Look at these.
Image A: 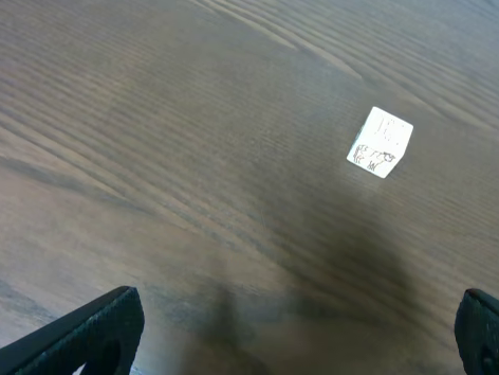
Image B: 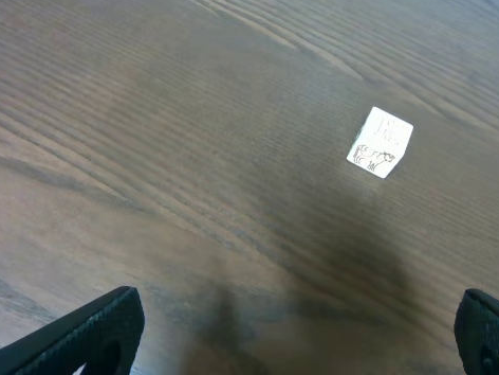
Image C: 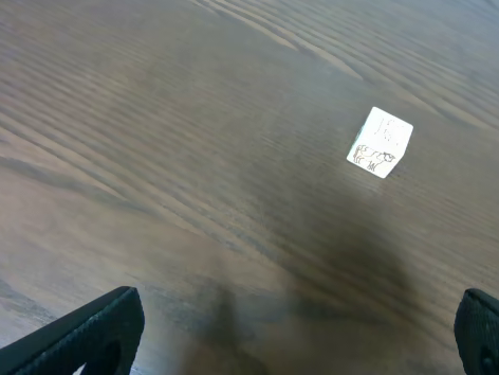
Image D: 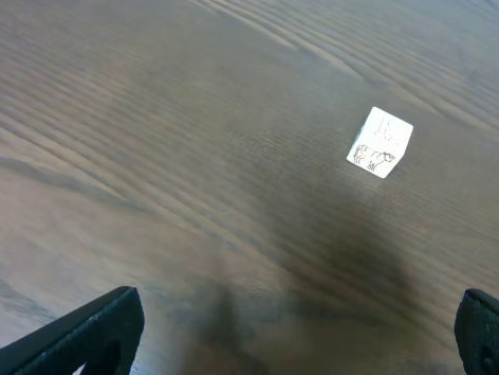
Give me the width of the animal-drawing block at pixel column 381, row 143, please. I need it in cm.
3.1 cm
